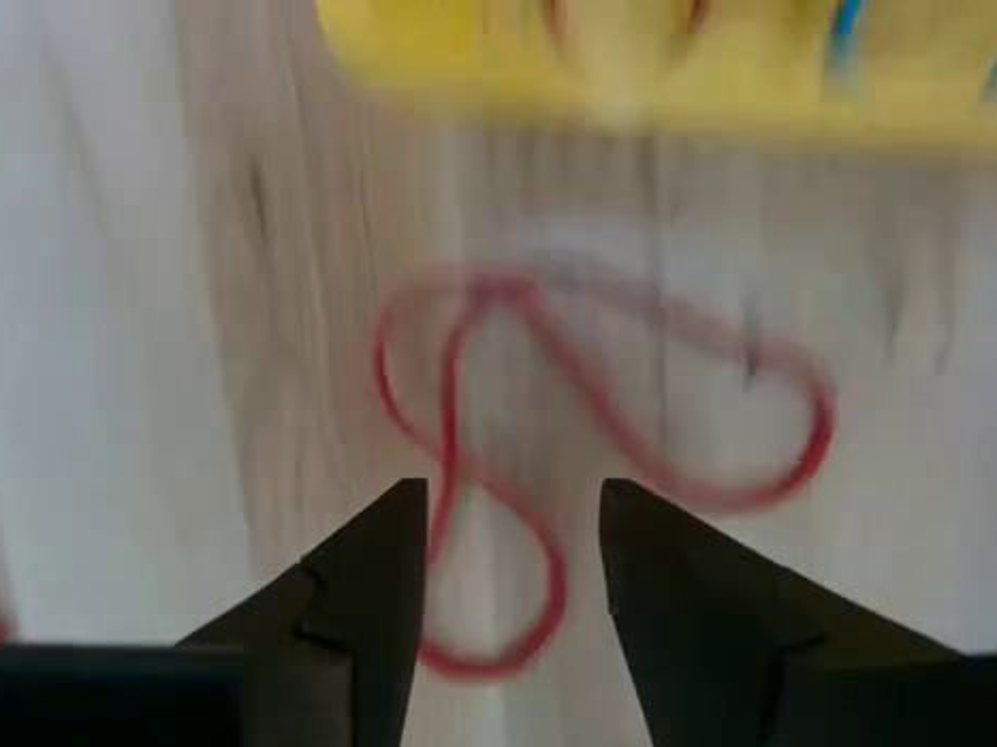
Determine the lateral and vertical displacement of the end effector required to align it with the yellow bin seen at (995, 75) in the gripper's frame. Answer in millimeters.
79 right and 64 up
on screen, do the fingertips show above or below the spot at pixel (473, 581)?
above
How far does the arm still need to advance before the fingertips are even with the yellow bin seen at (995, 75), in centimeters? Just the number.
2.8
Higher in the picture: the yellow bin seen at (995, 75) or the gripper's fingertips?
the yellow bin seen at (995, 75)
